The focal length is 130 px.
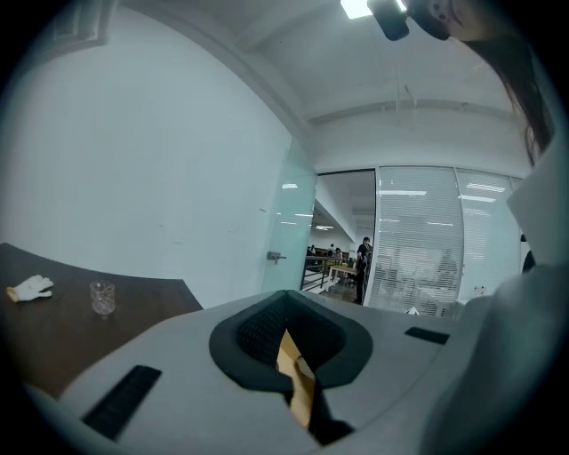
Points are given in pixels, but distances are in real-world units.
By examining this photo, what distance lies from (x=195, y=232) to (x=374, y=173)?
2.406 metres

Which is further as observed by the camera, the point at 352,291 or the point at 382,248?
the point at 352,291

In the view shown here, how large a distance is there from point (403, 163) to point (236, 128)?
2.259m

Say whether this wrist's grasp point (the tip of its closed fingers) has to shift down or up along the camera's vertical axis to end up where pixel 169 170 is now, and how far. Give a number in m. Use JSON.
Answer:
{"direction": "up", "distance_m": 0.409}

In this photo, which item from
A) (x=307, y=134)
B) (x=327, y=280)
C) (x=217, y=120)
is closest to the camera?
(x=217, y=120)

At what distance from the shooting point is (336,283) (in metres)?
5.497

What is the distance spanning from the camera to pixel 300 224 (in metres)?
1.892

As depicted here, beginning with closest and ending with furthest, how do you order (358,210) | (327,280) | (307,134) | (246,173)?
(246,173)
(307,134)
(358,210)
(327,280)

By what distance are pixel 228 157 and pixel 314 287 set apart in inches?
155.19

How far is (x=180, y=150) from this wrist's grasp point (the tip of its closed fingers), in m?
1.060

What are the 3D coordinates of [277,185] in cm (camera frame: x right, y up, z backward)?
(-9.5, 49.9, -156.7)

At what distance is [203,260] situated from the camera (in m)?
0.902

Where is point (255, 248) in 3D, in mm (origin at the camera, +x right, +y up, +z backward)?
(-311, -221, -1357)

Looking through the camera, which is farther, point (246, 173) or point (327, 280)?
point (327, 280)

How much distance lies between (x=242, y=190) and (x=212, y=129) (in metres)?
0.566

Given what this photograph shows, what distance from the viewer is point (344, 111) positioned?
2145 mm

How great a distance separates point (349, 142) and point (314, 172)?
92.3 centimetres

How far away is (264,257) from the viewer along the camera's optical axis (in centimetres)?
148.2

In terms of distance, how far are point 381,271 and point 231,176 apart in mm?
1996

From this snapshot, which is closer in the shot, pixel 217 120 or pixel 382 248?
pixel 217 120

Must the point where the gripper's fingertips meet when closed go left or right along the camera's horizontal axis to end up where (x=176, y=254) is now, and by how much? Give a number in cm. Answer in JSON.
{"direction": "left", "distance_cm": 72.7}

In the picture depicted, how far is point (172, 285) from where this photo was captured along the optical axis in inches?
24.44

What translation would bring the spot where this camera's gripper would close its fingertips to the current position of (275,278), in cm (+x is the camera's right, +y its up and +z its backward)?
(-12.7, -52.4, -133.4)

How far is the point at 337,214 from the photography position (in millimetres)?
4304

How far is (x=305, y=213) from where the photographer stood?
78.50 inches

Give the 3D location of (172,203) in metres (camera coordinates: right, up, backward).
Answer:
(-0.716, 0.151, -0.695)

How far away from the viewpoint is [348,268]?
4.145 m
